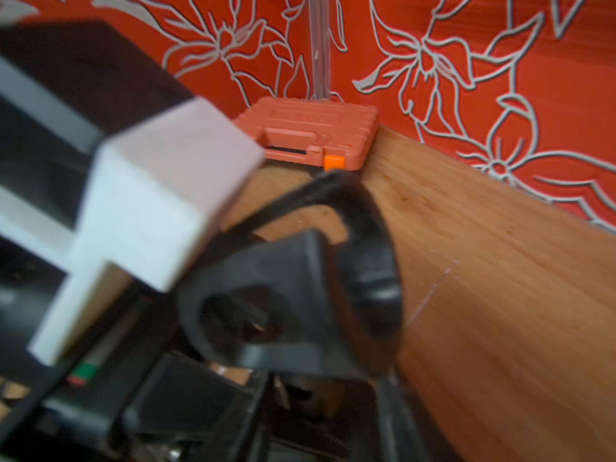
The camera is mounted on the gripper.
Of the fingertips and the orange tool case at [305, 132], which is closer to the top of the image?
the orange tool case at [305, 132]
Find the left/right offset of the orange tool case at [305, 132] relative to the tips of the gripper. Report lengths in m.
left 0.043
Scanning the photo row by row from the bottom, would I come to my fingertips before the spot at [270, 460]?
no
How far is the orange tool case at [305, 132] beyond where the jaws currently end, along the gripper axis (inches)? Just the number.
16.3
